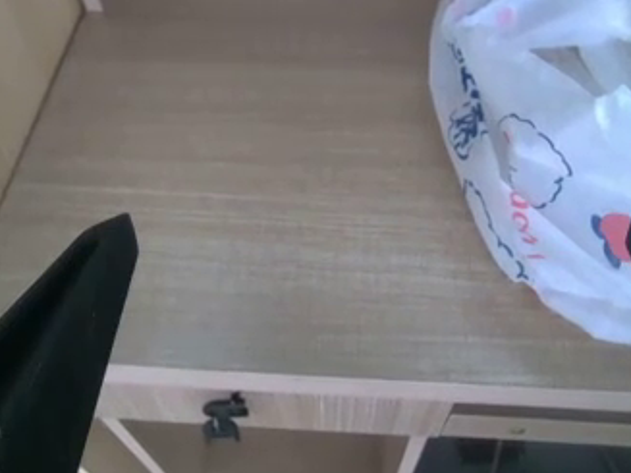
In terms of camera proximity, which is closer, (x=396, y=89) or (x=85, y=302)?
(x=85, y=302)

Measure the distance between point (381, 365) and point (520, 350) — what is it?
0.269 feet

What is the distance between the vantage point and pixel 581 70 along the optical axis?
48.9 centimetres

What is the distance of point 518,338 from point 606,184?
11.0cm

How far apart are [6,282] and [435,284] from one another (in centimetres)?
26.4

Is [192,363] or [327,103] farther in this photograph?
[327,103]

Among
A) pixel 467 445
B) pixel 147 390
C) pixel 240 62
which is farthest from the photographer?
pixel 467 445

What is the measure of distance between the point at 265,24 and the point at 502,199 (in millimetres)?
281

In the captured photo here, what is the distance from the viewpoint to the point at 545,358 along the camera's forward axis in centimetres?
36.6

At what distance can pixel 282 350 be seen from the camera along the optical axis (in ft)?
1.21

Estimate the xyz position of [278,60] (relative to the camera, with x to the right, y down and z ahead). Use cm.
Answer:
(-3.0, -13.9, 51.6)

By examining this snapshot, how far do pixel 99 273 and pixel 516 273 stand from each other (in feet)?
1.03

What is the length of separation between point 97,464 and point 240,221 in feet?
1.15

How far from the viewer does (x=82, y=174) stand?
44.5 cm

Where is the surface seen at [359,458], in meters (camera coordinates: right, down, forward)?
(0.062, 0.318, 0.900)

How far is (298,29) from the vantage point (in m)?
0.54

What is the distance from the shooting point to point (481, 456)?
1.01 meters

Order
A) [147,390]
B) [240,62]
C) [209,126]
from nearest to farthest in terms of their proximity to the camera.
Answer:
[147,390]
[209,126]
[240,62]

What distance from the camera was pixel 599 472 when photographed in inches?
38.99

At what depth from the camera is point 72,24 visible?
53.2 centimetres

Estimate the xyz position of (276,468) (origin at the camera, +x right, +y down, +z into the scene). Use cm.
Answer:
(-5.5, 32.8, 89.2)

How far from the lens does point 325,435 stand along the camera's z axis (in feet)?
3.01
